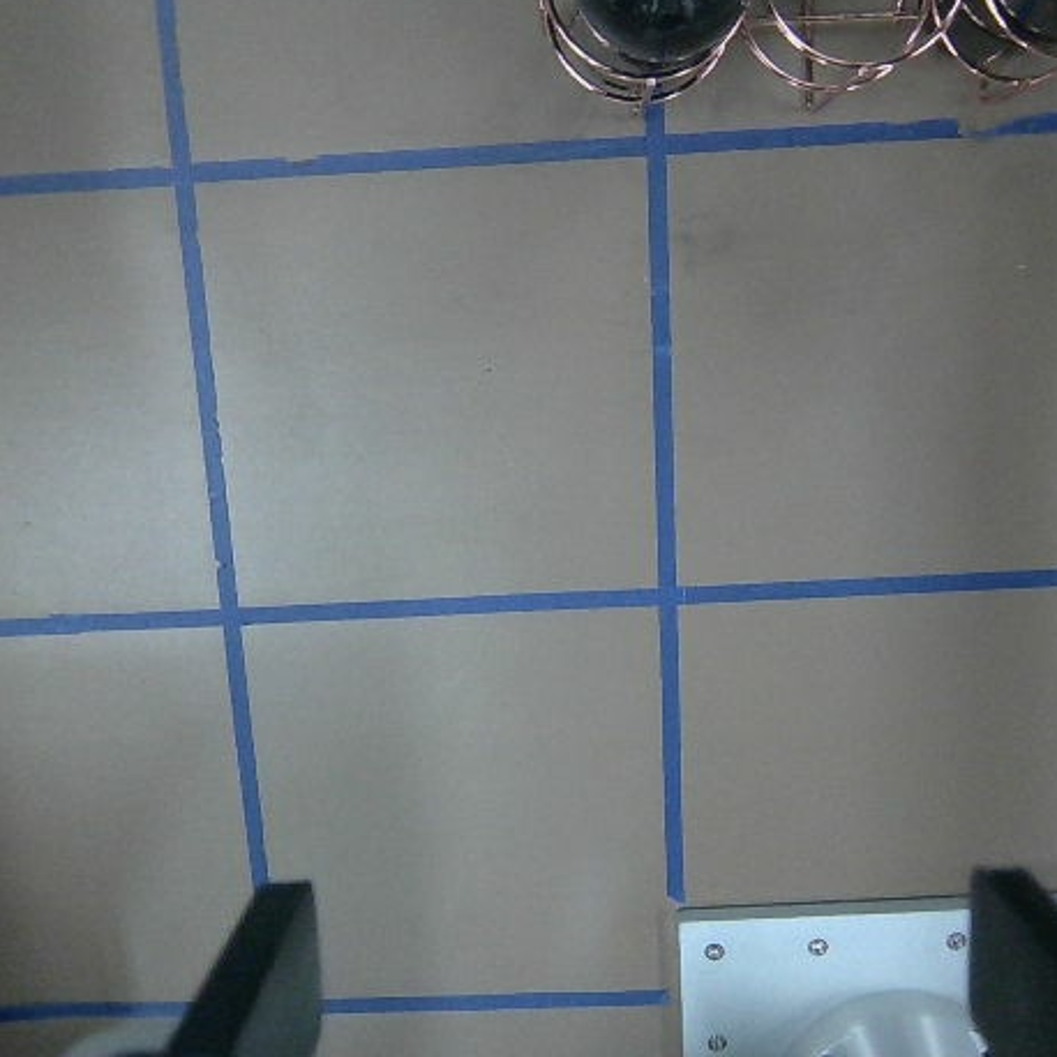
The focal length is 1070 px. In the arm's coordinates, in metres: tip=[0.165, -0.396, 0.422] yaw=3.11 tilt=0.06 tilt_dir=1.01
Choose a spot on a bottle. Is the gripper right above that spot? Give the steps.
Bottle: at (661, 5)
Spot straight below the gripper: (603, 498)
Offset right in the picture ≈ 0.022 m
Offset up in the picture ≈ 0.201 m
Picture right, in the arm's axes = (cos(yaw), sin(yaw)) = (cos(3.11), sin(3.11)) = (-1.000, 0.032)
Picture up, in the arm's axes = (-sin(yaw), cos(yaw)) = (-0.032, -1.000)
Move = offset right × picture right + offset up × picture up = 0.022 × (-1.000, 0.032) + 0.201 × (-0.032, -1.000) = (-0.028, -0.200) m
Goal = tip + move = (0.165, -0.396) + (-0.028, -0.200) = (0.137, -0.596) m
Distance to move = √((-0.028)² + (-0.200)²) = 0.202 m
Lined up (within 0.02 m)? 0.202 ≥ 0.02, so no
